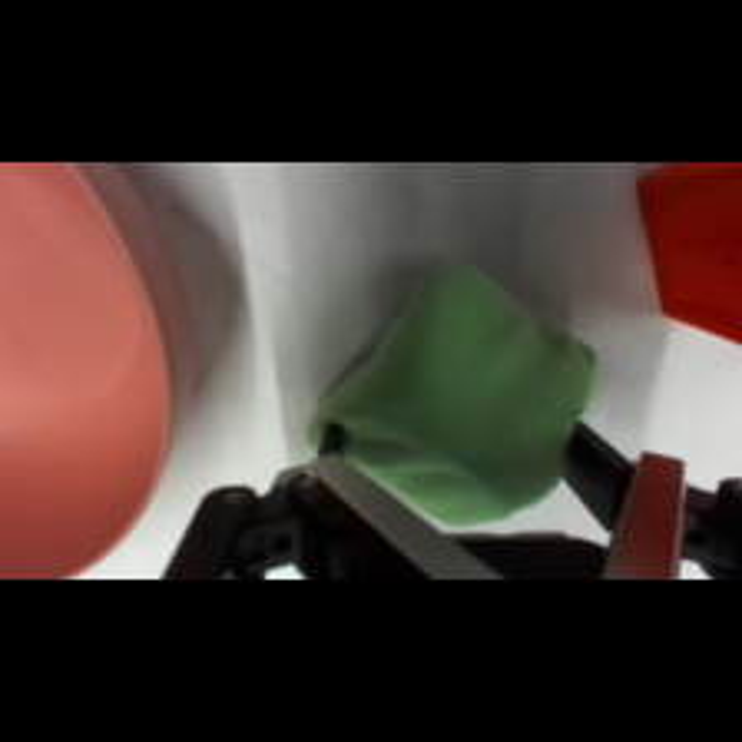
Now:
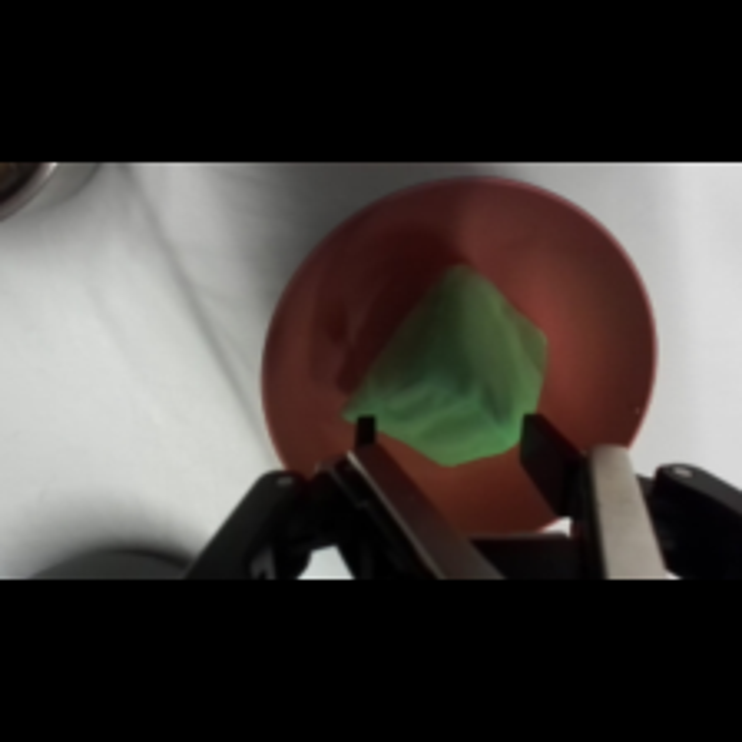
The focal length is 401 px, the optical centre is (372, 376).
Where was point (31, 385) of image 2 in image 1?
out of view
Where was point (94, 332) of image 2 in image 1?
out of view
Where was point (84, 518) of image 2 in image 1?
out of view
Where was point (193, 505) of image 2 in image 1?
out of view
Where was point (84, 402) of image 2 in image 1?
out of view
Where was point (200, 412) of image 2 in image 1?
out of view
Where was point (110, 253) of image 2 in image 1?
out of view
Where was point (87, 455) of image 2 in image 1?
out of view
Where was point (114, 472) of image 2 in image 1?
out of view
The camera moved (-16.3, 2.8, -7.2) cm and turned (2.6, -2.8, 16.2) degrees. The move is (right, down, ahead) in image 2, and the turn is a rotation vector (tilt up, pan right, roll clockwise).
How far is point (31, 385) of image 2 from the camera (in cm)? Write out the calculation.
Same point in image 1: out of view, so can't triangulate
Depth by eye ≈ 22.7 cm
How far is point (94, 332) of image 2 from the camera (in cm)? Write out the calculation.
Same point in image 1: out of view, so can't triangulate
Depth by eye ≈ 21.9 cm
